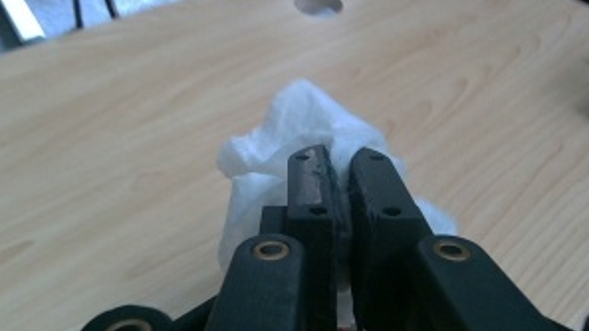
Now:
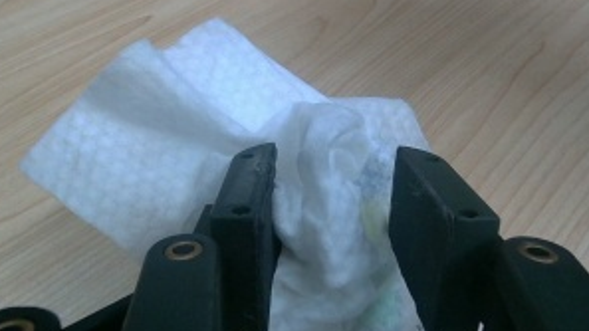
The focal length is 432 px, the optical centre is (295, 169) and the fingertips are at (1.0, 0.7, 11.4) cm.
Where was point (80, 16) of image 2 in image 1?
[220, 114]
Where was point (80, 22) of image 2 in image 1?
[221, 119]
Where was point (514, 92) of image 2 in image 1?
[537, 182]
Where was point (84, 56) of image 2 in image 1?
[225, 143]
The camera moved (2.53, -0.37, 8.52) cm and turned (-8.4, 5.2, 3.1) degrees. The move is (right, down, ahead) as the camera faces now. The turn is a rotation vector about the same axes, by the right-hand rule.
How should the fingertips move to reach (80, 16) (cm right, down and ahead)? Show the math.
Match in image 1: (220, 114)
Lens distortion: small
With the camera's turn undone = (220, 114) rotated by (8.4, -5.2, -3.1) degrees = (171, 52)
Disparity in x = 171 - 80 = 91 px
Pixels from centre = 171 - 295 = -124 px
Depth = (focal length × move right - pixels from centre × move ahead) / disparity = (432 × 2.53 - (-124) × 8.52) / 91 = (1092.96 - (-1056.48)) / 91 = 2149.44 / 91 = 23.6 cm
Right of the camera ≈ -11.9 cm
Down from the camera ≈ -8.4 cm
From the fingertips = (right, down, depth) - fingertips = (-11.9, -8.4, 23.6) - (1.0, 0.7, 11.4) = (-12.9, -9.1, 12.2) cm
If I closed now, would that point be between the fingertips? no
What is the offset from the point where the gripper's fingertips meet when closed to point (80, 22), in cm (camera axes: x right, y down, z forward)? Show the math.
Match in image 1: (221, 119)
Lens distortion: small
With the camera's turn undone = (221, 119) rotated by (8.4, -5.2, -3.1) degrees = (173, 57)
Disparity in x = 173 - 80 = 93 px
Pixels from centre = 173 - 295 = -122 px
Depth = (focal length × move right - pixels from centre × move ahead) / disparity = (432 × 2.53 - (-122) × 8.52) / 93 = (1092.96 - (-1039.44)) / 93 = 2132.4 / 93 = 22.9 cm
Right of the camera = (x - centre x) × depth / focal length = (80 - 295) × 22.9 / 432 = -11.4 cm
Down from the camera = (y - centre y) × depth / focal length = (22 - 169) × 22.9 / 432 = -7.8 cm
From the fingertips = (right, down, depth) - fingertips = (-11.4, -7.8, 22.9) - (1.0, 0.7, 11.4) = (-12.4, -8.5, 11.5) cm
If I closed now, would that point be between the fingertips? no
